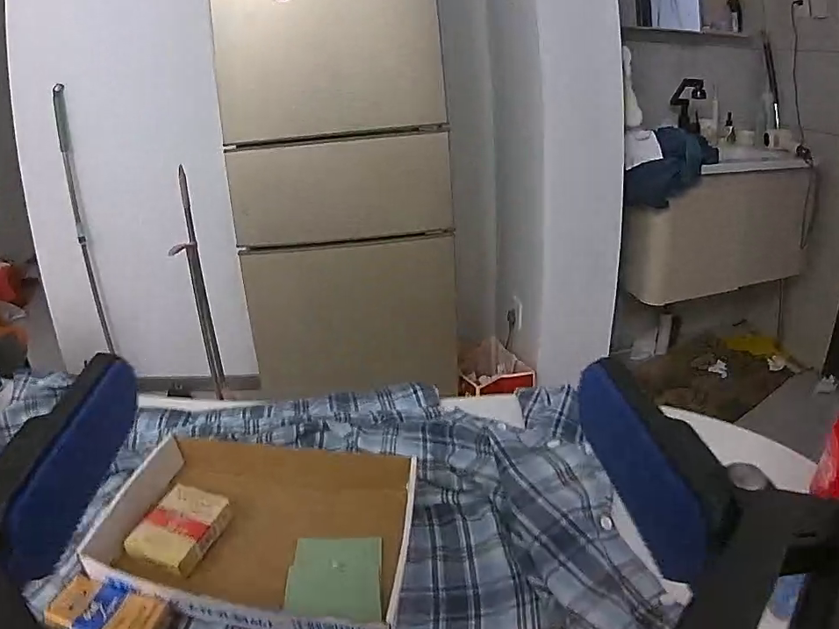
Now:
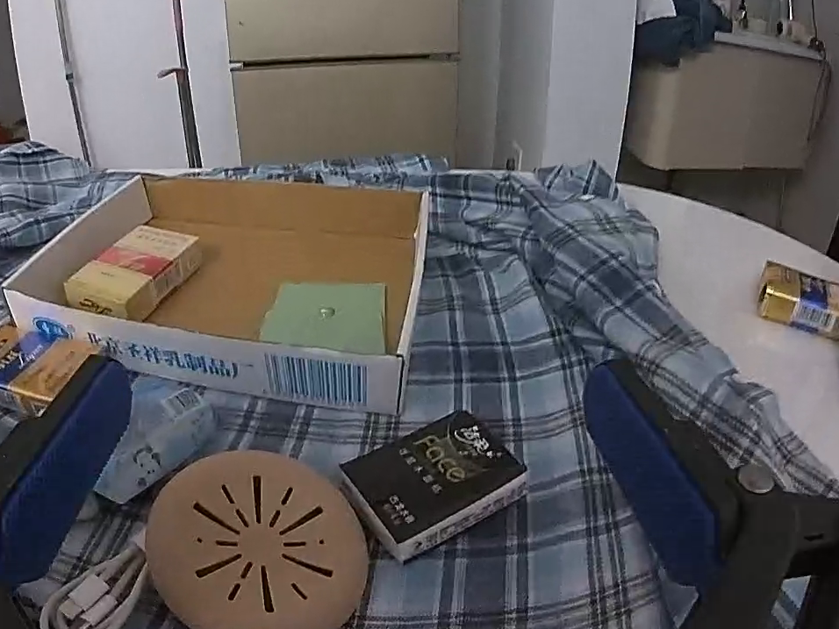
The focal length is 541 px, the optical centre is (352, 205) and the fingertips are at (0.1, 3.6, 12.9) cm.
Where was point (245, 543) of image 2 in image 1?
out of view
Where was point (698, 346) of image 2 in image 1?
[625, 586]
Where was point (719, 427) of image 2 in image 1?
out of view
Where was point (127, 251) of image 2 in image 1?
[171, 513]
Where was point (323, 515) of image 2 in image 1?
out of view
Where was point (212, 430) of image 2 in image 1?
out of view
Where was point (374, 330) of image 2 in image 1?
[373, 582]
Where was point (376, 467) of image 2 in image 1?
out of view
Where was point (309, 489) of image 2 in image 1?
out of view
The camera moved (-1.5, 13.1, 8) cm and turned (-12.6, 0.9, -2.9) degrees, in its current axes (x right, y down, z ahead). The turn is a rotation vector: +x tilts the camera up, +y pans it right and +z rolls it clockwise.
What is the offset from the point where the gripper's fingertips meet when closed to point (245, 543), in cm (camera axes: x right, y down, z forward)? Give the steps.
In image 1: out of view, so can't triangulate
Depth ≈ 15.5 cm
Right of the camera ≈ -3.7 cm
Down from the camera ≈ 11.5 cm
From the fingertips = (right, down, depth) − fingertips = (-3.7, 11.5, 15.5) − (0.1, 3.6, 12.9) = (-3.8, 7.9, 2.6) cm
Between the fingers? no
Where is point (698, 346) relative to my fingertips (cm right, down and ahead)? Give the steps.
In image 1: (625, 586)
Lens distortion: too large to triangulate
Depth ≈ 24.1 cm
Right of the camera ≈ 18.6 cm
Down from the camera ≈ 7.6 cm
From the fingertips = (right, down, depth) − fingertips = (18.6, 7.6, 24.1) − (0.1, 3.6, 12.9) = (18.5, 4.0, 11.2) cm
Between the fingers? no
